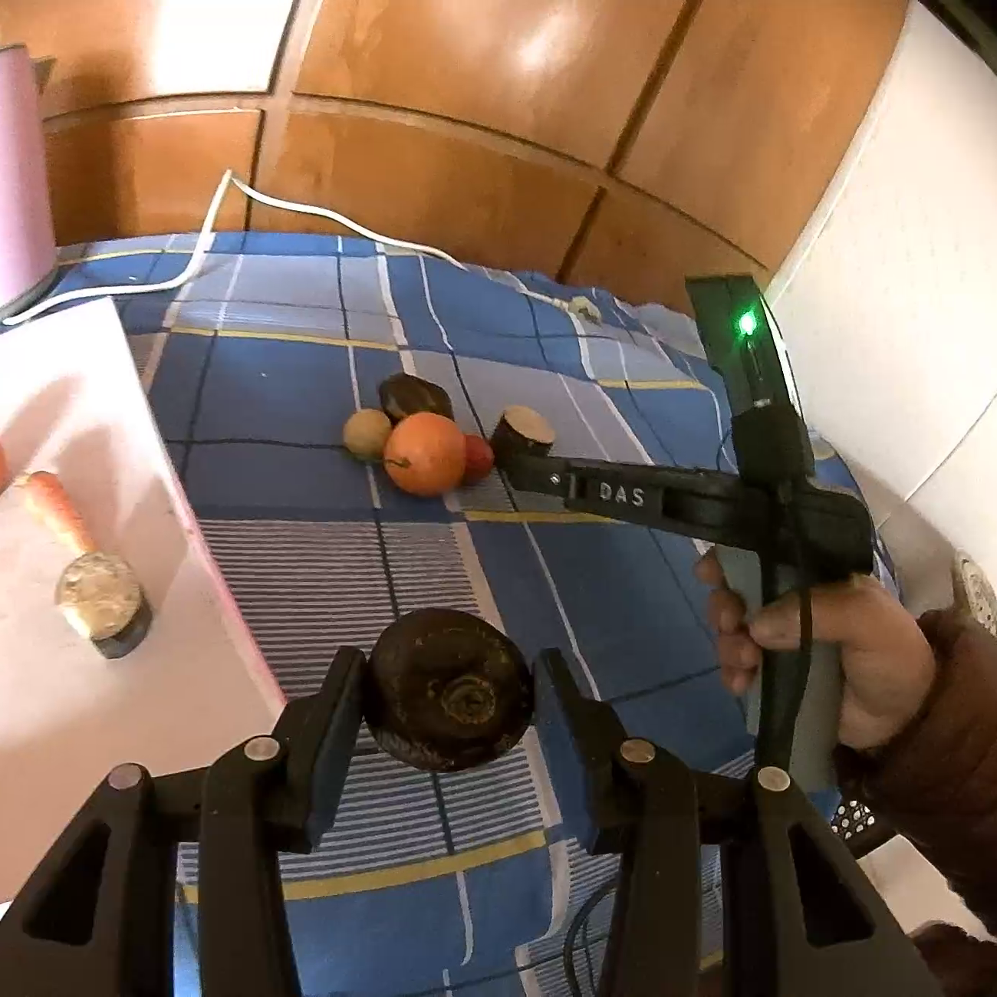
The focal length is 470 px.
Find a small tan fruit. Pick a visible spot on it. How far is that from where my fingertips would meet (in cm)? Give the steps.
Where the fingertips would meet: pixel (445, 657), depth ~ 13.1 cm
Small tan fruit: pixel (367, 430), depth ~ 22.9 cm
Ahead = object depth - fingertip depth = 22.9 - 13.1 = 9.8 cm
Right of the fingertips ~ -3.9 cm
Down from the fingertips ~ -8.6 cm
Total distance = sqrt(ahead**2 + right**2 + down**2) = sqrt(9.8**2 + (-3.9)**2 + (-8.6)**2) = 13.6 cm
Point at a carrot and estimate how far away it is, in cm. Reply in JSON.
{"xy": [48, 500], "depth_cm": 14.2}
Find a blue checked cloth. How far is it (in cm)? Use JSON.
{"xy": [440, 884], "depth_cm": 12.7}
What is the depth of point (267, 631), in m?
0.165
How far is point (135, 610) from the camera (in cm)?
12.9
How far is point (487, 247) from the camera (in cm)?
47.6
